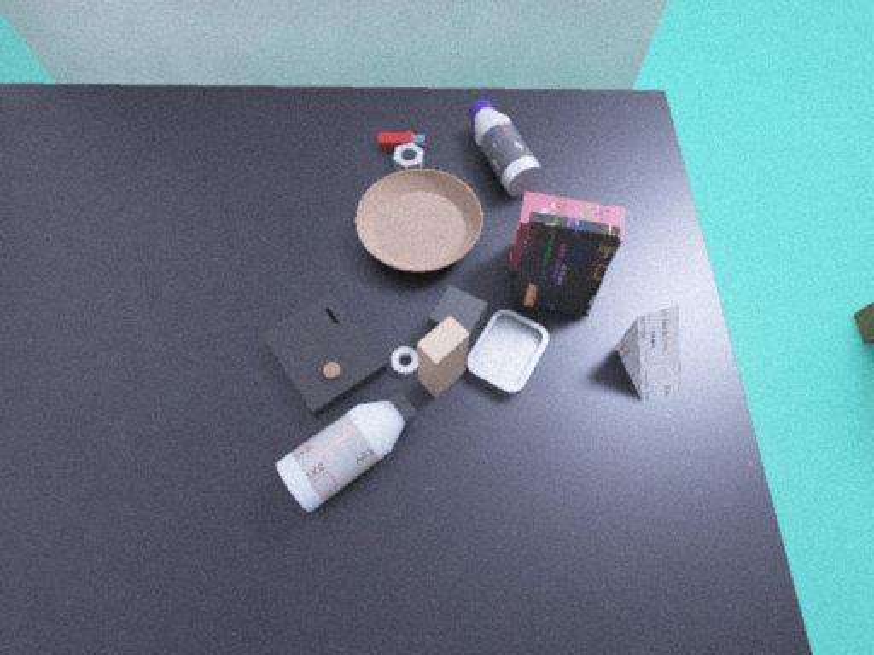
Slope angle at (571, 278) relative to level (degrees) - 73°
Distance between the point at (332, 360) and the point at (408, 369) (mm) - 74 mm
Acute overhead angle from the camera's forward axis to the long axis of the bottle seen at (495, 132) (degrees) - 23°
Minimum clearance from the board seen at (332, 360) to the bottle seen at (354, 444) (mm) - 23 mm
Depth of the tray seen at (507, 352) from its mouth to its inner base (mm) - 9 mm
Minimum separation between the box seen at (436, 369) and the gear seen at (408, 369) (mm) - 10 mm
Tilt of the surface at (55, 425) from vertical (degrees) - 90°
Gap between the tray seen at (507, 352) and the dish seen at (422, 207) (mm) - 69 mm
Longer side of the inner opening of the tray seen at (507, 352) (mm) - 69 mm
